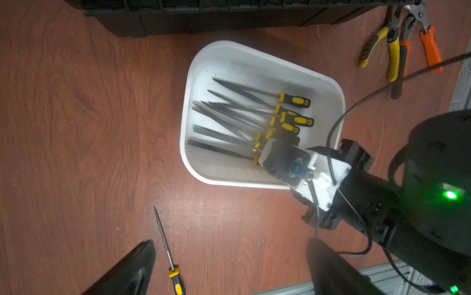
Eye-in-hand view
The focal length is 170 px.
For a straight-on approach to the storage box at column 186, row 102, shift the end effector 5.3cm to the left and 4.9cm up.
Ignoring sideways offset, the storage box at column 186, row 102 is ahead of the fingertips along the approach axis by 13.3cm.
